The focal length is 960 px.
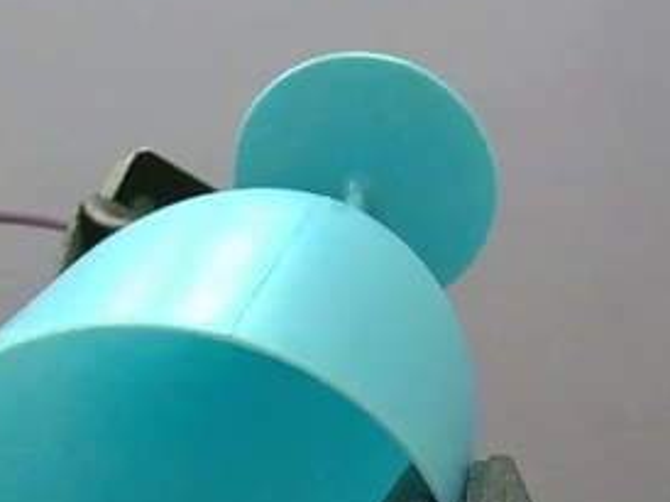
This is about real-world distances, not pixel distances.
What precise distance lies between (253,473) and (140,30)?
568 mm

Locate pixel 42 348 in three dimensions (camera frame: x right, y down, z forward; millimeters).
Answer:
(-40, 14, 140)

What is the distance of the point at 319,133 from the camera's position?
0.271 m

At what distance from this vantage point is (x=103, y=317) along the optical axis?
4.71 inches

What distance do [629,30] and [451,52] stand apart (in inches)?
5.54

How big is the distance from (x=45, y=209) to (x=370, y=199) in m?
0.467

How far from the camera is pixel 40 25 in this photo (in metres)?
0.675

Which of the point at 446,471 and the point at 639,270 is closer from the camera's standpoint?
the point at 446,471

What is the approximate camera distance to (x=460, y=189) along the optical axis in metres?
0.273

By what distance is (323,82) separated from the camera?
26.6 cm

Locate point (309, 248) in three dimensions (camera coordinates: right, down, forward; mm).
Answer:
(-3, 0, 140)

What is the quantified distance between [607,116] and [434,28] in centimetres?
15.0

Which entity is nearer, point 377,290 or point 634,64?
point 377,290

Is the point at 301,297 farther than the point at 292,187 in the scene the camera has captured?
No

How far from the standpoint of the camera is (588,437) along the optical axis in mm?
782

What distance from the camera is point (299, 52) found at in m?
0.698

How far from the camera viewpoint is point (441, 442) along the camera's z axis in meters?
0.127

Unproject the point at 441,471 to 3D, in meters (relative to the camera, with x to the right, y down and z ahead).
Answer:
(0.014, 0.028, 0.121)

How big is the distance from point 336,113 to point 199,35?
44.1cm

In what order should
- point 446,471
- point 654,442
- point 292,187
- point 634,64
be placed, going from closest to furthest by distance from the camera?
point 446,471 → point 292,187 → point 634,64 → point 654,442

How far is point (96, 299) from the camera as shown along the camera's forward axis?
0.409 ft

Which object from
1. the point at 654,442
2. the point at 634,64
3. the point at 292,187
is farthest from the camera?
the point at 654,442

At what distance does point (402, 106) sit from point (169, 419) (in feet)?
0.456
